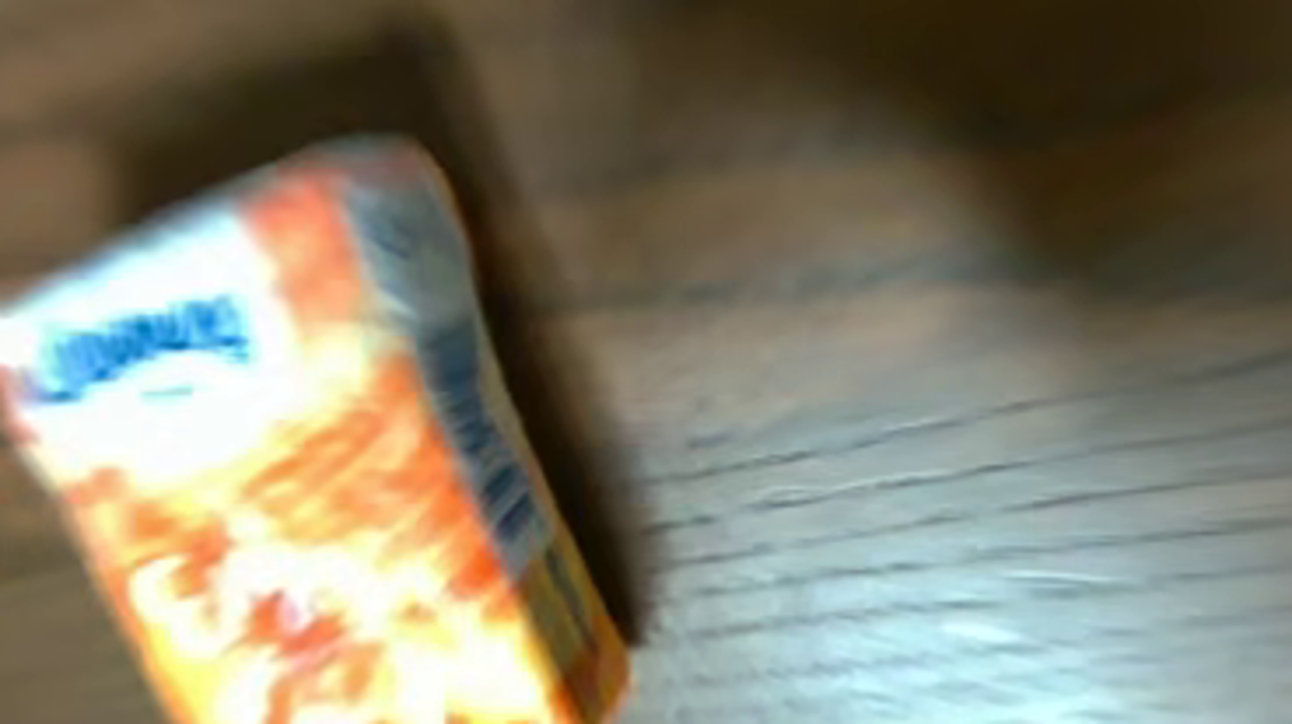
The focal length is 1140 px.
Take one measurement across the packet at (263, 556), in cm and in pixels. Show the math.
Physical span ≈ 4.9 cm
Endpoints: (125, 625), (516, 430)
Apparent span = √((516 − 125)² + (625 − 430)²) = 437 px
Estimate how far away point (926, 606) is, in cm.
13.4
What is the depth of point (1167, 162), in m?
0.110
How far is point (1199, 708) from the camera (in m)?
0.129
